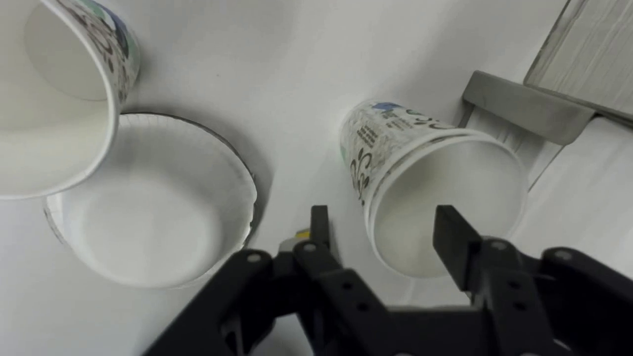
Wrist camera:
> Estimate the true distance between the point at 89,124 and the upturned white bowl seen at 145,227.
Roughly 3.0 inches.
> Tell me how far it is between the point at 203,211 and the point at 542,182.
Roughly 9.3 inches.
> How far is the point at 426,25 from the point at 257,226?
Roughly 8.2 inches.
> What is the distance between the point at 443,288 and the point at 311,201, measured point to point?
Roughly 7.9 inches.
